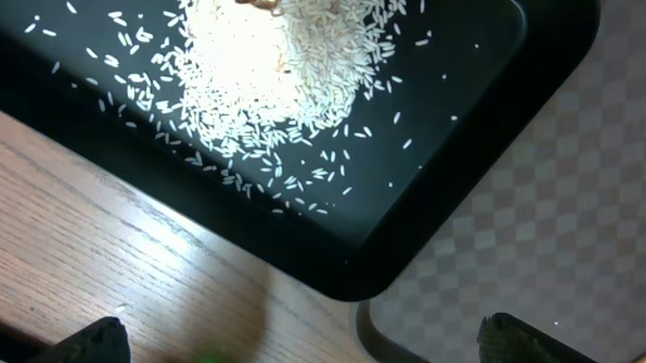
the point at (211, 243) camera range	0.25 m.
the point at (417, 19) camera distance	0.21 m.
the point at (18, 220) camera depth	0.24 m.
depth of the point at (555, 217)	0.25 m.
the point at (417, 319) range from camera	0.27 m.
